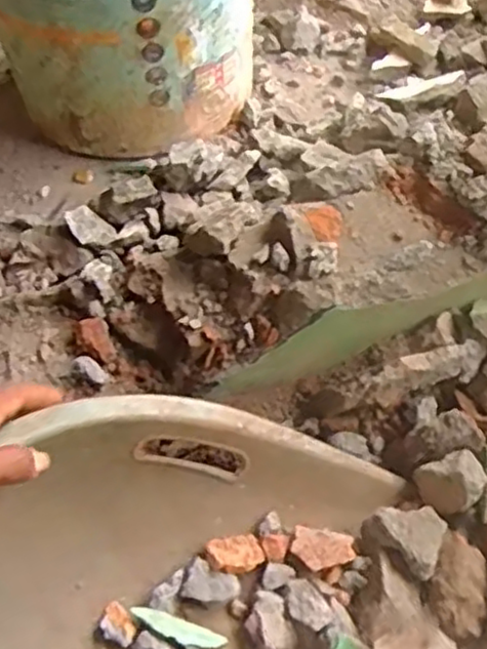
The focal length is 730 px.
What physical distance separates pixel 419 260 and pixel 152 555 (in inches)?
12.34

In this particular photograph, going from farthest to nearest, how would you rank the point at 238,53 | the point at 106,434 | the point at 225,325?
the point at 238,53
the point at 225,325
the point at 106,434

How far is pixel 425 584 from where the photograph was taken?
561 mm

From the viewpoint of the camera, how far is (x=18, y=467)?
1.533ft

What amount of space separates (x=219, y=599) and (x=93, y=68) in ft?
1.596

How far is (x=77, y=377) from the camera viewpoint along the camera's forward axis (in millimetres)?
657

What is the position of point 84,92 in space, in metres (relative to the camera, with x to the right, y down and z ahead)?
(-0.159, -0.233, 0.727)

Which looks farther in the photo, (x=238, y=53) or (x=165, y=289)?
(x=238, y=53)

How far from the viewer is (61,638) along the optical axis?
22.70 inches

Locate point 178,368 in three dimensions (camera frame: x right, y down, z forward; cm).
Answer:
(-5.3, 3.5, 63.2)

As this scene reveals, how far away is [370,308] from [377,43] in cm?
43.8

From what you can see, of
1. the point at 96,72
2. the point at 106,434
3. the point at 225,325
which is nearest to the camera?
the point at 106,434

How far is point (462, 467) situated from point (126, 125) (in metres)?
0.473

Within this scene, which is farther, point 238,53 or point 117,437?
point 238,53

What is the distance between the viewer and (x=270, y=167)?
2.426 feet

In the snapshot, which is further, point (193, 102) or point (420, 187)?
point (193, 102)

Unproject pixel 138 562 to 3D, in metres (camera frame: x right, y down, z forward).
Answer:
(-0.078, 0.180, 0.596)

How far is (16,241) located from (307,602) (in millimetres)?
414

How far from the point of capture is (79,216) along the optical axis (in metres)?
0.688

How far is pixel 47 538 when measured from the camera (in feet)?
1.862

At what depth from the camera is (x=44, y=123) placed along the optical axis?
2.599 feet

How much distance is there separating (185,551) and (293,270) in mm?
237

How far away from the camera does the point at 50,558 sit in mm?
571
